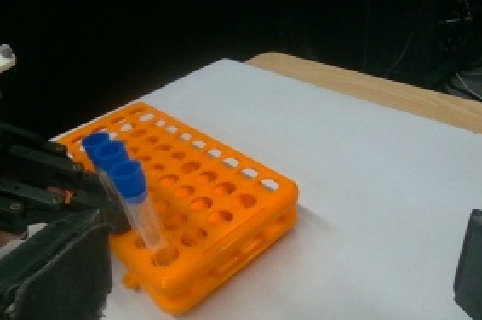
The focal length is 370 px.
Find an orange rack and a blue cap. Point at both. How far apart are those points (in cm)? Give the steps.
Orange rack: pixel (223, 200), depth ≈ 26.5 cm
Blue cap: pixel (126, 174), depth ≈ 19.1 cm
Offset in the image plane ≈ 4.8 cm
Depth offset = 26.5 − 19.1 = 7.4 cm
Straight-line distance = √(offset in the image plane² + depth offset²) = √(4.8² + 7.4²) = 8.8 cm
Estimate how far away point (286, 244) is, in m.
0.290
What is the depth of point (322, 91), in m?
0.473
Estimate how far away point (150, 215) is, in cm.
20.4
